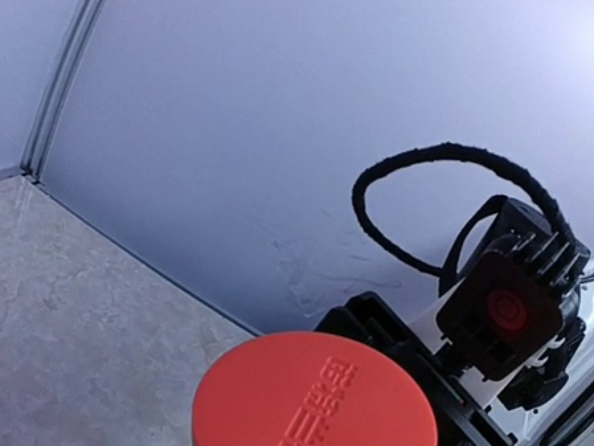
Operator: The surface at (5,241) and the surface at (32,84): which of them is farther from the lens?
Robot: That would be the surface at (32,84).
Operator: Depth to the surface at (345,105), please.
Robot: Somewhere near 24.2 inches.
Operator: From this vantage point, how far off is the surface at (68,167)?
Robot: Approximately 29.0 inches.
